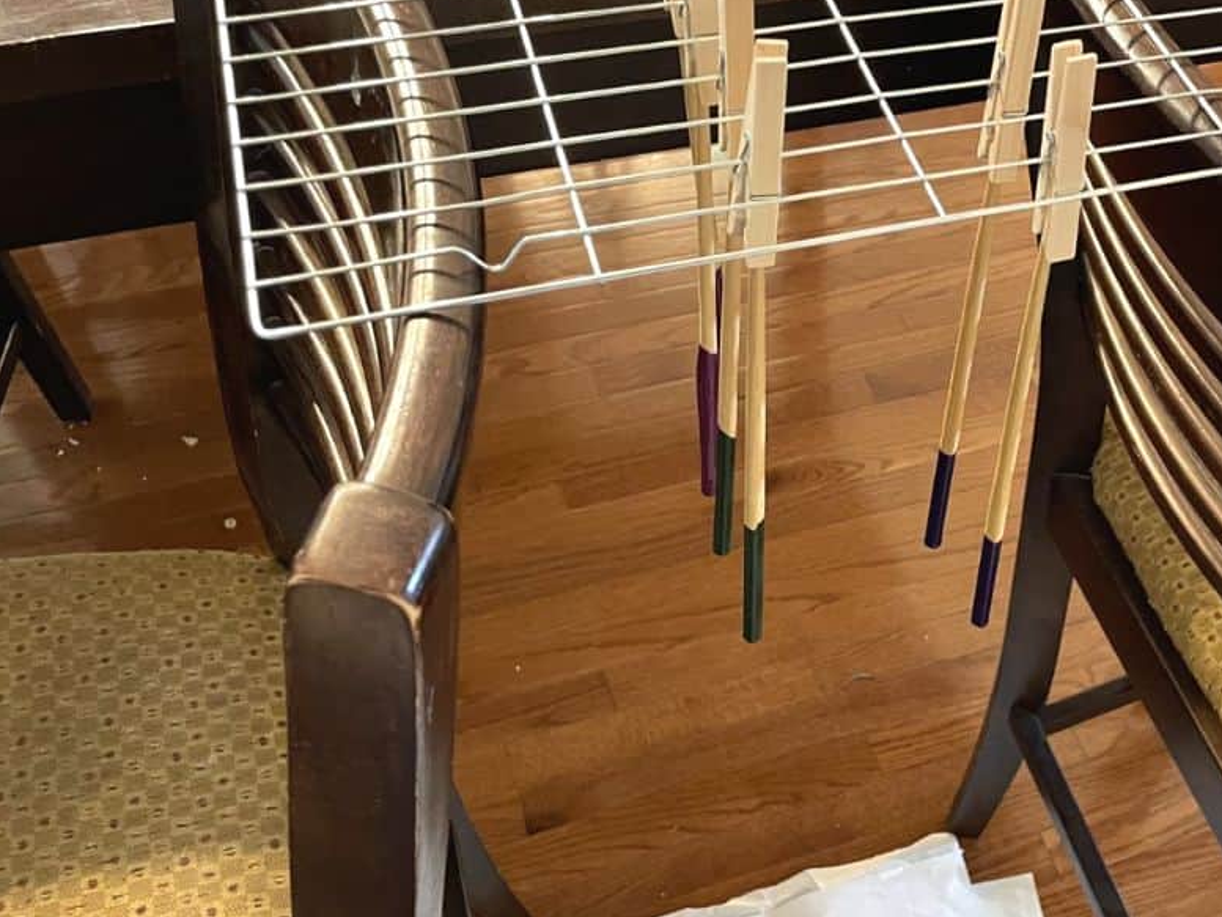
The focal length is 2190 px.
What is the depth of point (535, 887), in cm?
119.0
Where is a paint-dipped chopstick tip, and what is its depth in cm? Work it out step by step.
Location: (706, 419)
Opposite edges: (705, 348), (706, 494)
Apparent span = sqrt((706 - 705)^2 + (494 - 348)^2) = 146 px
Actual span ≈ 5.8 cm
Depth = focal length * actual span / apparent span = 2190 * 5.8 / 146 = 87.0 cm
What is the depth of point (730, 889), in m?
1.196
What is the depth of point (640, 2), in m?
0.910
